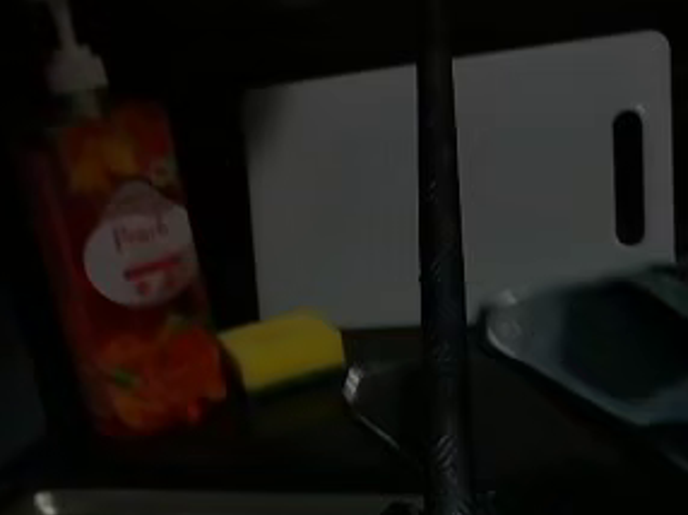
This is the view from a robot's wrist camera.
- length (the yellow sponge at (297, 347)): 2.9 in
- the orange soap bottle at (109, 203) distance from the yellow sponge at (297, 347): 6.2 in
